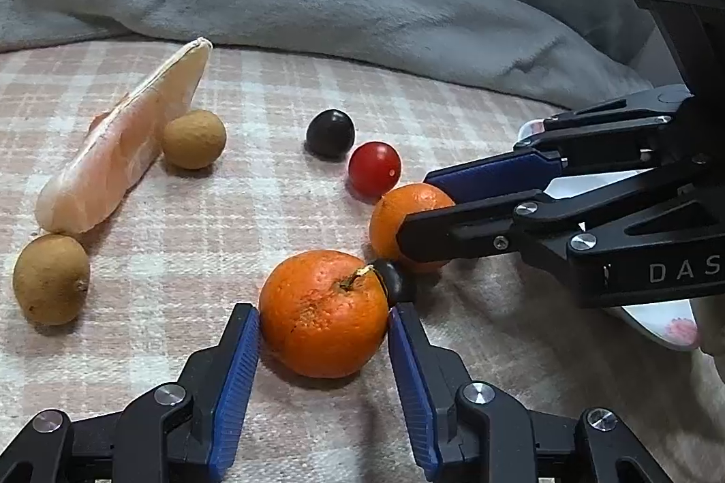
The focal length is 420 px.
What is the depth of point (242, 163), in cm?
18.5
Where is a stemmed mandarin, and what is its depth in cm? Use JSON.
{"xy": [324, 314], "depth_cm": 11.3}
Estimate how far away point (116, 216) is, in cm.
14.5
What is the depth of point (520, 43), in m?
0.325
